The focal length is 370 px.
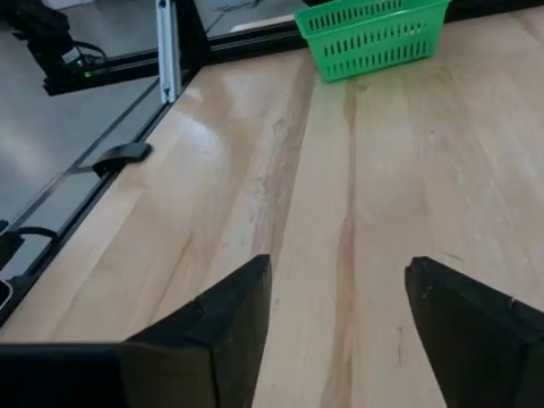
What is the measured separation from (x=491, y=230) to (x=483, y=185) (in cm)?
4.1

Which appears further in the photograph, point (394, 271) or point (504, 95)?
point (504, 95)

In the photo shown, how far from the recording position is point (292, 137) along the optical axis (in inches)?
13.42

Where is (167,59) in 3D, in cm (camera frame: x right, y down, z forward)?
(-13.6, -18.9, 49.5)

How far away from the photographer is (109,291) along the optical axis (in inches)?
9.98

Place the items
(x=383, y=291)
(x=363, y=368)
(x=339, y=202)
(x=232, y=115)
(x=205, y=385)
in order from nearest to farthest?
(x=205, y=385), (x=363, y=368), (x=383, y=291), (x=339, y=202), (x=232, y=115)

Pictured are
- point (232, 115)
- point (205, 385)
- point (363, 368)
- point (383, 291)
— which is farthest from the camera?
point (232, 115)

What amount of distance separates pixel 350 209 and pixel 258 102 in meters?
0.214

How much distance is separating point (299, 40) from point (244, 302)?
0.503 metres

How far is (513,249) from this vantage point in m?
0.190

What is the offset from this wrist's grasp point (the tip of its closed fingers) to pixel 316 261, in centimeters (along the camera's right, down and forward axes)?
(0.8, 1.5, 11.5)

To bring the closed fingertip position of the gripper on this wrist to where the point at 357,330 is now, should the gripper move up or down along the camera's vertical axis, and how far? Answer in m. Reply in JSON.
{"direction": "down", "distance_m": 0.044}

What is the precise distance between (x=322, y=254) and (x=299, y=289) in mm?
28

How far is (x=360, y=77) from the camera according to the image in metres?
0.399

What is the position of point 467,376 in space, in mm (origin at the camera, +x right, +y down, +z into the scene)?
(40, 35, 71)

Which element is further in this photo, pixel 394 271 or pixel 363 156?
pixel 363 156

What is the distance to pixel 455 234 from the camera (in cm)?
20.9

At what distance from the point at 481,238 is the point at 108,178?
1.097 feet

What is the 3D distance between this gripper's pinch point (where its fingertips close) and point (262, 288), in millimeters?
29

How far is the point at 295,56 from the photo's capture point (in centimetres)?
49.9

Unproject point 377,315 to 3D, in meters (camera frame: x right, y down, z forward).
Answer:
(0.055, 0.058, 0.185)

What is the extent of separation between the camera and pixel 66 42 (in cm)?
58.7

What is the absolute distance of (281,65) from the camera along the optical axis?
485 millimetres

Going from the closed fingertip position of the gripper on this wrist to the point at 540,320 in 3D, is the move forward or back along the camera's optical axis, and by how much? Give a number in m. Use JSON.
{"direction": "back", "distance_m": 0.046}

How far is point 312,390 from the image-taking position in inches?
6.57

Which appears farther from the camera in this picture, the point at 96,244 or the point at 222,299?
the point at 96,244

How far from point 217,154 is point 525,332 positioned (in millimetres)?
318
